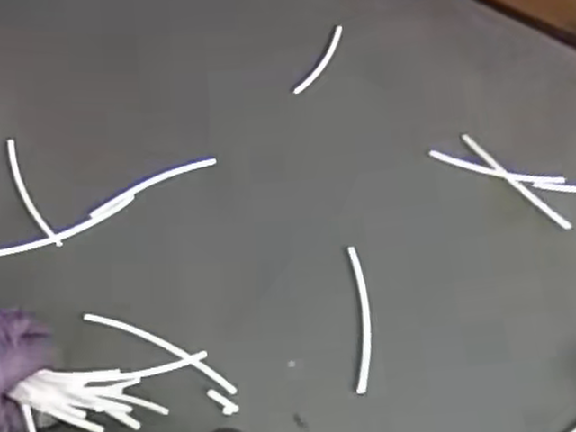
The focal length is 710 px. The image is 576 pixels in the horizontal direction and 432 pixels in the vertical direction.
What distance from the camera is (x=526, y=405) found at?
0.592 metres

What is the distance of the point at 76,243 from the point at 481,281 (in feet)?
1.158

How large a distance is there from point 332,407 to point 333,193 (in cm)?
17.9

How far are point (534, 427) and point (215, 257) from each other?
0.912 ft

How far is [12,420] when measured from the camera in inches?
18.57

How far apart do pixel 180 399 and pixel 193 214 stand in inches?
6.98

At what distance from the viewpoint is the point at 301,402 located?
21.96 inches

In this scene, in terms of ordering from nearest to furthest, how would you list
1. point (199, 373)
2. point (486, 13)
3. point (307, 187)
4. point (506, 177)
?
1. point (199, 373)
2. point (307, 187)
3. point (506, 177)
4. point (486, 13)

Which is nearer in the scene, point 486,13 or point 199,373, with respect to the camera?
point 199,373

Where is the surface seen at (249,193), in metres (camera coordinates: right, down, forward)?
(-0.036, -0.021, 0.635)

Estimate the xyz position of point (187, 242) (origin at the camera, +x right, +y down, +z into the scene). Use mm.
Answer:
(-92, 23, 643)

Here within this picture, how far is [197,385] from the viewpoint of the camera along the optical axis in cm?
53.3

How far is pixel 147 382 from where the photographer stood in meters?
0.511

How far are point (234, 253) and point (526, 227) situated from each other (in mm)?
263

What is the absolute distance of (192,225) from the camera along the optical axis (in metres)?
0.643

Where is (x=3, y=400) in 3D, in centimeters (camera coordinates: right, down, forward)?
(-19.0, 12.2, 46.9)

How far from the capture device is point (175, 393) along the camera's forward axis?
52.1cm

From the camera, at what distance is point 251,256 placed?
2.112ft

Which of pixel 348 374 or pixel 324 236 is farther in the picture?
pixel 324 236

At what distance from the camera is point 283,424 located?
54.9 cm

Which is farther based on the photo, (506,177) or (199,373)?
(506,177)

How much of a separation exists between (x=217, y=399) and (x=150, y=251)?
0.528 ft

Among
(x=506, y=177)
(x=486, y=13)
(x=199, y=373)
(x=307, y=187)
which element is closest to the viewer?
(x=199, y=373)
